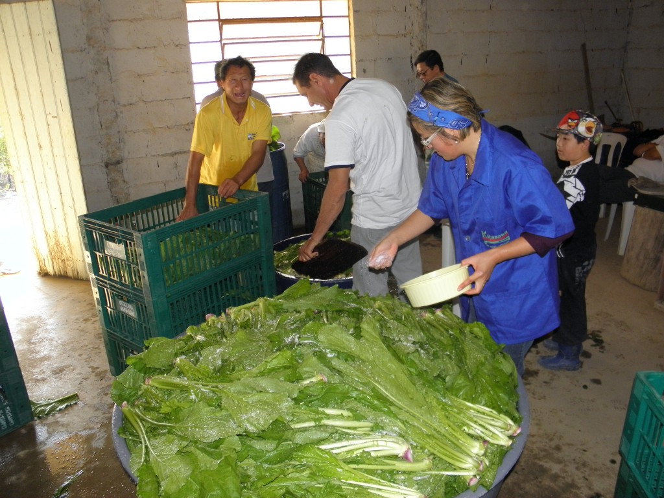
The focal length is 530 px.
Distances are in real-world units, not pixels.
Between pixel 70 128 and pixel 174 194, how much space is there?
2.05 meters

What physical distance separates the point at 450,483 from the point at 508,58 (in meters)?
7.30

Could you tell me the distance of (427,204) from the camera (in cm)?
262

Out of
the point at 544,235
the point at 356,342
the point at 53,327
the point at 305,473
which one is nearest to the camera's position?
the point at 305,473

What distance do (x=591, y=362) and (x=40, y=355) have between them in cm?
431

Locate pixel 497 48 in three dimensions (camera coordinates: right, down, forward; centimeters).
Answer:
(233, -282, 748)

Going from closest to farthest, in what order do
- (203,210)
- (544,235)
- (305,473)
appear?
(305,473), (544,235), (203,210)

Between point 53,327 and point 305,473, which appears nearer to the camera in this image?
point 305,473

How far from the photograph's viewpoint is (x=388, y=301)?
7.37ft

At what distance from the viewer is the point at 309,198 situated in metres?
5.09

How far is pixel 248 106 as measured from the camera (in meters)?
4.25

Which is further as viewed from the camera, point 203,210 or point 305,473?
point 203,210

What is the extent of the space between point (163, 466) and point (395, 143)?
239 cm

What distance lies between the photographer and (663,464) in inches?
65.6

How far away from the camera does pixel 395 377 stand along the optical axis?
65.8 inches

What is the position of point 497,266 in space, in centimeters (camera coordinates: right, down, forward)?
(72, 7, 230)

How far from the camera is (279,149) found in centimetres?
554

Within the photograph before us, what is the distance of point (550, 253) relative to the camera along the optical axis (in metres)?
2.32

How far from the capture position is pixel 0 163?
849 centimetres

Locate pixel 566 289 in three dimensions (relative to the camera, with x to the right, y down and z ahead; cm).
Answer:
(163, 28, 369)

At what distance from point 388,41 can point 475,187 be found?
16.1ft

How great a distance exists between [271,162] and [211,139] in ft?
3.75
